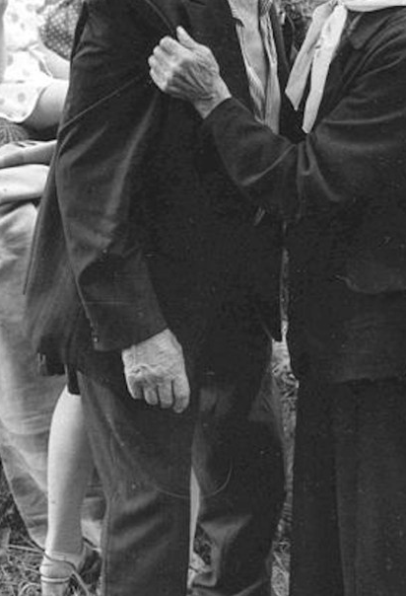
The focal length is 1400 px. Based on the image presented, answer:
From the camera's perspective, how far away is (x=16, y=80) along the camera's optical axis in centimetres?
364

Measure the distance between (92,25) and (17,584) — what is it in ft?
5.13

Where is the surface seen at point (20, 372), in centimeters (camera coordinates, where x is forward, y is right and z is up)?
(338, -44, -18)

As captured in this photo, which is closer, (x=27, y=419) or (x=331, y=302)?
(x=331, y=302)

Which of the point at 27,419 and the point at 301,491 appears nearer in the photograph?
the point at 301,491

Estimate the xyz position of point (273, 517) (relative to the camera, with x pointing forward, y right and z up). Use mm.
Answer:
(3106, 156, -484)

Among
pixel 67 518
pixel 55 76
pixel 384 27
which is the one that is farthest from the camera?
pixel 55 76

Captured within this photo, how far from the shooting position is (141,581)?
266 centimetres

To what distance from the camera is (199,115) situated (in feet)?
8.10

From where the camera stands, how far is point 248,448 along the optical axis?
3029 millimetres

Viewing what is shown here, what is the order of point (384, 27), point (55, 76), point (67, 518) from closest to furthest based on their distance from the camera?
point (384, 27) → point (67, 518) → point (55, 76)

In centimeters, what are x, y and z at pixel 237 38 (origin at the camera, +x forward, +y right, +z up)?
(247, 6, 46)

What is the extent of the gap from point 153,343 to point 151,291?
9 centimetres

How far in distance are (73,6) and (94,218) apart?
1.67 m

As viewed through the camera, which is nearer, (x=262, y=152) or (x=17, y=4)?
(x=262, y=152)

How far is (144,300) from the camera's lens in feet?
8.20

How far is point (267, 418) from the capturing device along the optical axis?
3028 mm

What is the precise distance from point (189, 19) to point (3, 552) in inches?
67.3

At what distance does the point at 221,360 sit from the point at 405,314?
0.54 m

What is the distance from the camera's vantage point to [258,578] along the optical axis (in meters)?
3.13

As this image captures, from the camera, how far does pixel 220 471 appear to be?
306cm

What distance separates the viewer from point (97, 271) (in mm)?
2472

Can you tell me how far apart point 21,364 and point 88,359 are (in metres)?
0.77
